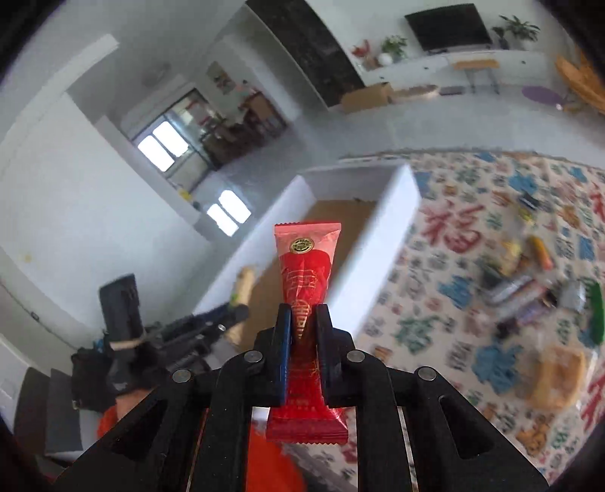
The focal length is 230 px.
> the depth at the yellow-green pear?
Not visible
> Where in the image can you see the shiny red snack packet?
307,265
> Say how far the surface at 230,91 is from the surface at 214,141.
About 116.7 cm
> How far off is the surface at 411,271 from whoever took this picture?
About 35.1 cm
